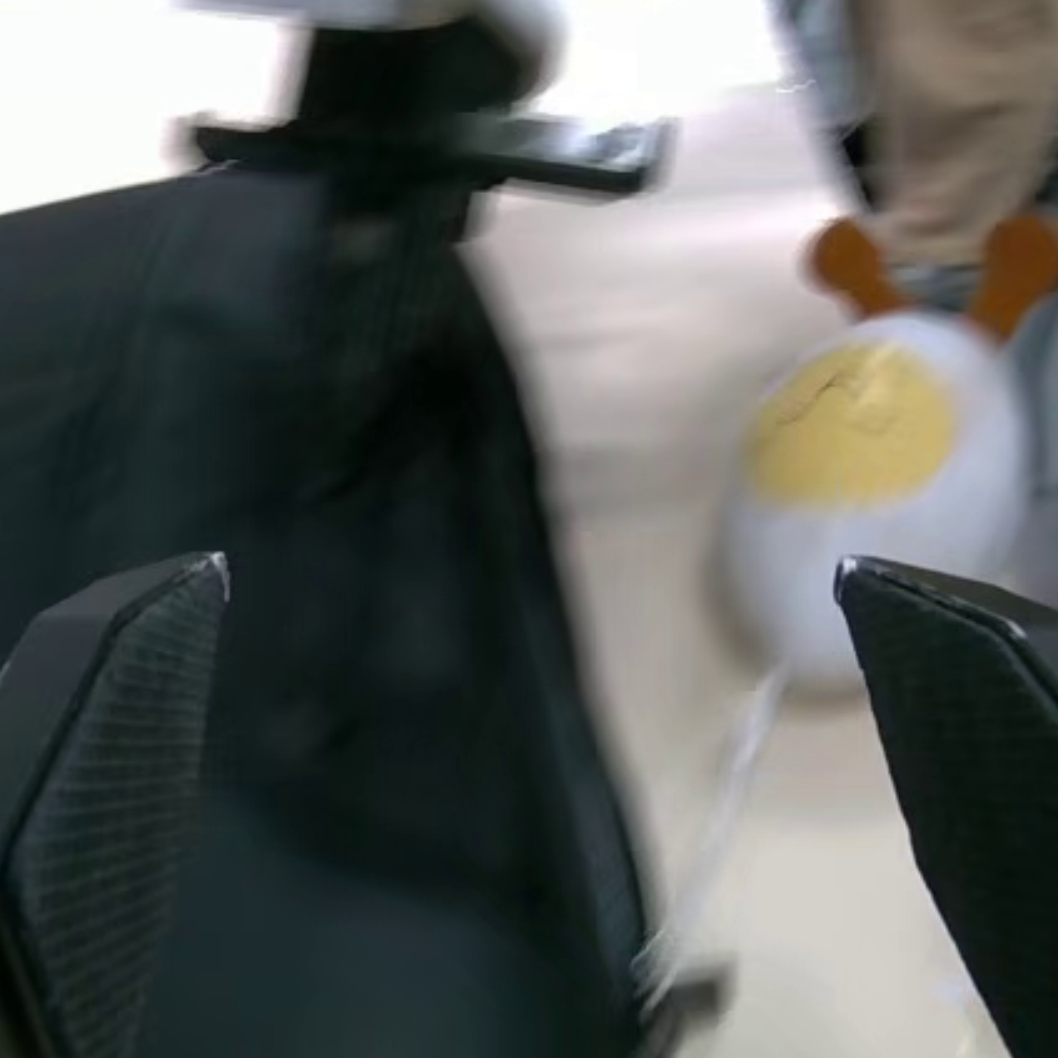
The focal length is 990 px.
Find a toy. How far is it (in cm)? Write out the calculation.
Position in the image: (889, 447)
Endpoints: (749, 427), (1028, 470)
Apparent size = √((1028 − 749)² + (470 − 427)²) = 282 px
True size ≈ 6.1 cm
Depth = focal length × true size / apparent size = 990 × 6.1 / 282 = 21.4 cm
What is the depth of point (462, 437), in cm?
26.3
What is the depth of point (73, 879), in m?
0.064
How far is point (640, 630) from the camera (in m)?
0.221
